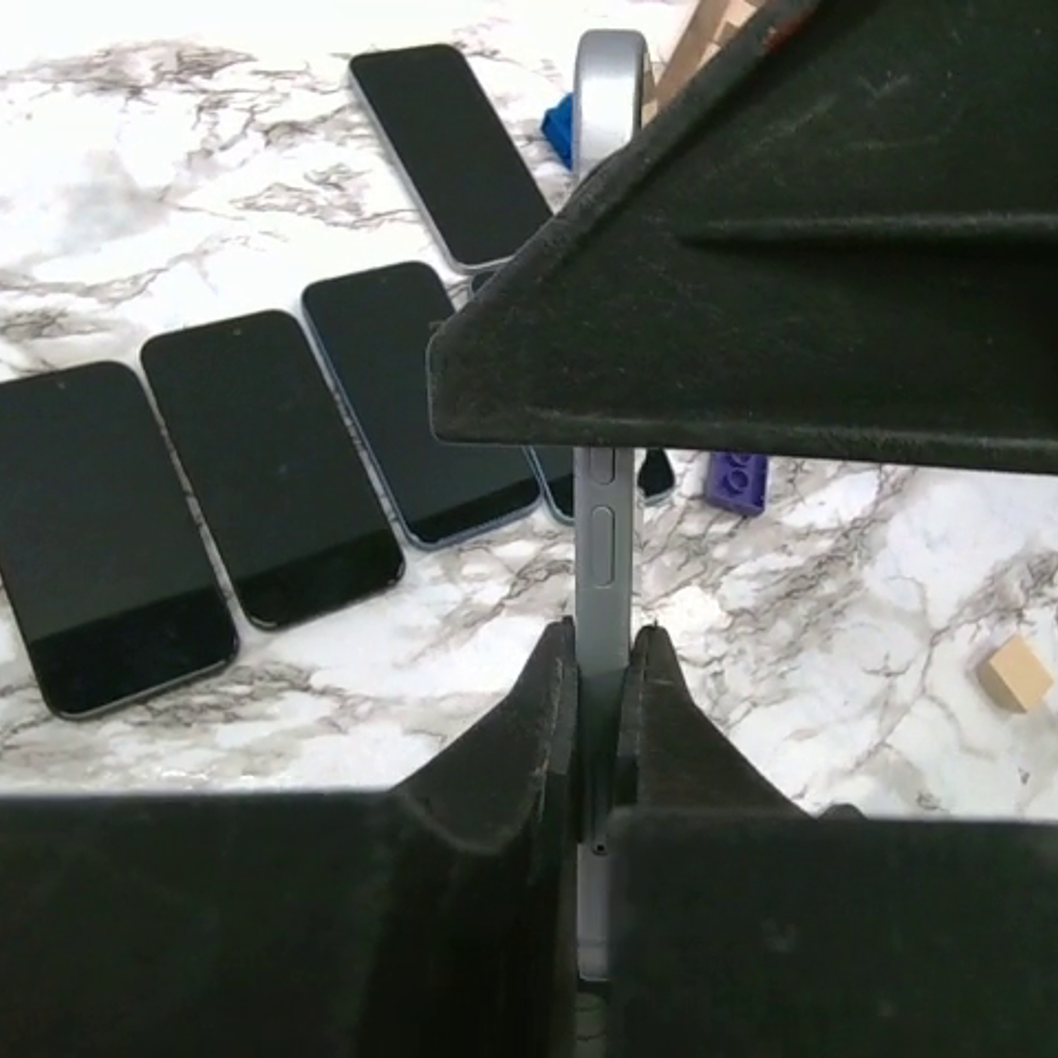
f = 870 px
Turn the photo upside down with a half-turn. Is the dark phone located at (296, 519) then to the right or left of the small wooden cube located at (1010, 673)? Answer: right
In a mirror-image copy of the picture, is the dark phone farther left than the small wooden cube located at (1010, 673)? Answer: no
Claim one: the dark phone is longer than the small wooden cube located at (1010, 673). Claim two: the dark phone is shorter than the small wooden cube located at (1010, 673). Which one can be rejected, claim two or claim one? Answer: claim two
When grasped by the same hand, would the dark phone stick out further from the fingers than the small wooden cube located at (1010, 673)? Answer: yes
